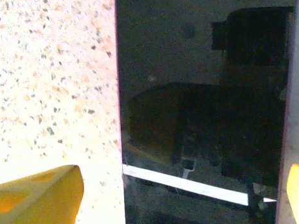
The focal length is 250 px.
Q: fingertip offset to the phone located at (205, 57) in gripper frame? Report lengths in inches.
Right 0.4 in, up 1.4 in and forward 1.3 in

